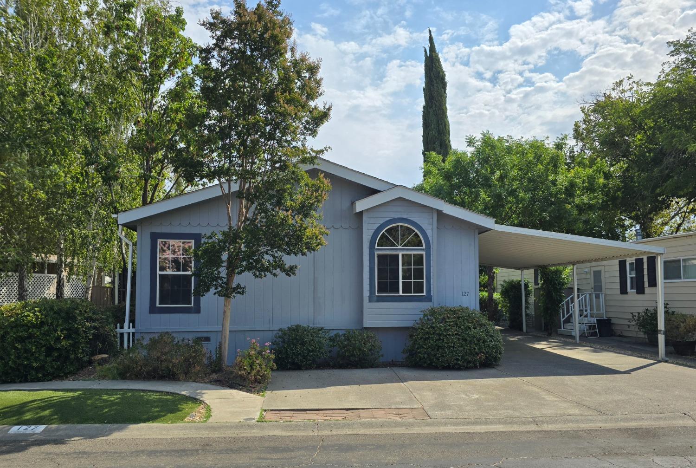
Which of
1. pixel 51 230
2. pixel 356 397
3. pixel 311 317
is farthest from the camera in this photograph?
pixel 51 230

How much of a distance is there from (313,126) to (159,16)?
8.03 meters

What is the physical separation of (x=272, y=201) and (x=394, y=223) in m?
3.58

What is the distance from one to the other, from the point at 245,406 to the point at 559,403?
508 centimetres

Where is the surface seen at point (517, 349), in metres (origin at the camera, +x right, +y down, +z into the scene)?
(4.79, 3.27, 14.55)

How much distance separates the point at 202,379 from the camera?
9828 mm

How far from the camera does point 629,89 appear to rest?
74.1 feet

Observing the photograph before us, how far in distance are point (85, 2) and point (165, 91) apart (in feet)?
10.6

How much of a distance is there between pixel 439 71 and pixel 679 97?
13443 millimetres

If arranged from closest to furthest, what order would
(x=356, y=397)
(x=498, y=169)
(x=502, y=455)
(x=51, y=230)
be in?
1. (x=502, y=455)
2. (x=356, y=397)
3. (x=51, y=230)
4. (x=498, y=169)

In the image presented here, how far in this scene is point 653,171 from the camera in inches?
798

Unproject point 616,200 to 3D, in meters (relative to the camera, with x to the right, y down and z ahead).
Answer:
(11.38, -1.42, 21.78)

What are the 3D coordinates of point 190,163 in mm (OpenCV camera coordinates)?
(-2974, -1327, 9719)

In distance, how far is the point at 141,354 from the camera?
1025 centimetres

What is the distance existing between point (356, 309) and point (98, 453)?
717cm

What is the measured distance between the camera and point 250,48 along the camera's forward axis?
9820 mm

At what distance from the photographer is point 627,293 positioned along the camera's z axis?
60.9ft

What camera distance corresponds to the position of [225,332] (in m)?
10.2

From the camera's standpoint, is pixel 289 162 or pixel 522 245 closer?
pixel 289 162

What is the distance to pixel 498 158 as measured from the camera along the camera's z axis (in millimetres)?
20703

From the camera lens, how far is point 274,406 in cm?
821

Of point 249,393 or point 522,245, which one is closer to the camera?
point 249,393

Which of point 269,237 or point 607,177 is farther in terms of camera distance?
point 607,177
